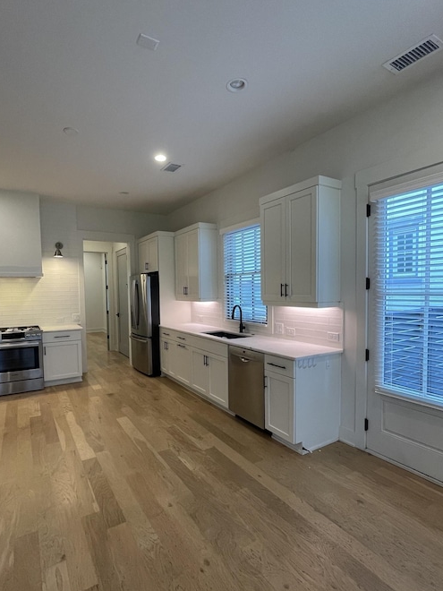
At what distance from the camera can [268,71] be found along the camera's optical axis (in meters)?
2.32

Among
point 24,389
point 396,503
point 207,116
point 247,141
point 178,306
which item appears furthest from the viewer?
point 178,306

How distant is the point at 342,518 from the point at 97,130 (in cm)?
372

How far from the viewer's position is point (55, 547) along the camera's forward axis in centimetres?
174

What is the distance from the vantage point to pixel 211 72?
2303mm

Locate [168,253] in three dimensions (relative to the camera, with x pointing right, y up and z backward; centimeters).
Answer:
(-95, 72, -553)

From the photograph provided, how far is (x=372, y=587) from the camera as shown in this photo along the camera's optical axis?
5.28 ft

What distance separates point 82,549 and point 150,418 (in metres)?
1.88

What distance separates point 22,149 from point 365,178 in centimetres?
344

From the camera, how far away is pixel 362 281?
117 inches

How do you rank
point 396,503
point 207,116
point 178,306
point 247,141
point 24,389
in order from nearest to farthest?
point 396,503 → point 207,116 → point 247,141 → point 24,389 → point 178,306

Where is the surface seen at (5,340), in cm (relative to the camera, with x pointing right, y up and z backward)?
(-316, -66, -437)

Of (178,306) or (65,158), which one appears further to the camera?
(178,306)

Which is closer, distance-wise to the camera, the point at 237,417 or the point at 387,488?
the point at 387,488

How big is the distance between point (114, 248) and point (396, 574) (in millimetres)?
7460

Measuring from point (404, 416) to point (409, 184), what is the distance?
6.08 feet

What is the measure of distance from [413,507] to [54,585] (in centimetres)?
227

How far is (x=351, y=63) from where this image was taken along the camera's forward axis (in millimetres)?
2305

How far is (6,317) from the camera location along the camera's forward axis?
194 inches

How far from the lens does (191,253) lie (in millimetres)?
5057

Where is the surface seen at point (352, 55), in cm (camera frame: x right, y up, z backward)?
(84, 157, -224)

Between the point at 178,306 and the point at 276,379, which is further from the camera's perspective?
the point at 178,306

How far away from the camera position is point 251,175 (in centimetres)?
428
